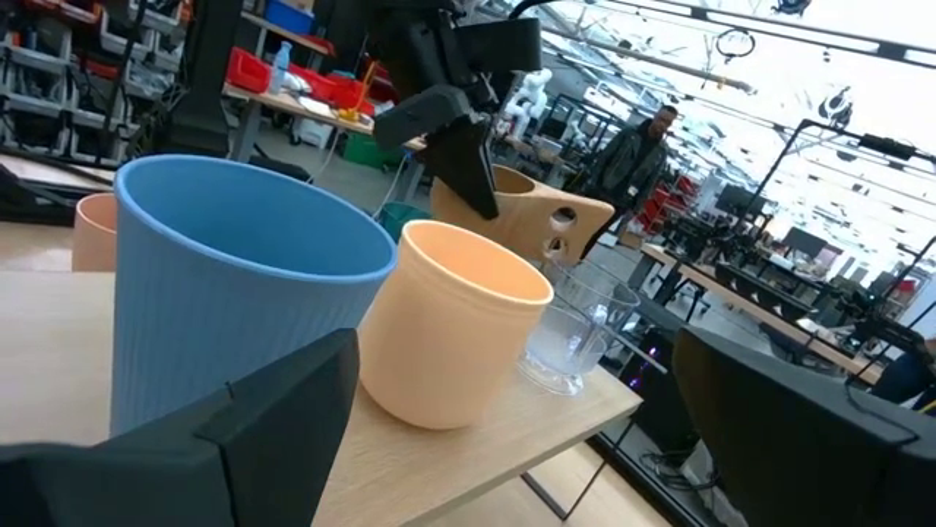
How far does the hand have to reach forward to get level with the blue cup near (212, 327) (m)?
0.007 m
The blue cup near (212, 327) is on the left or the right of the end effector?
Left
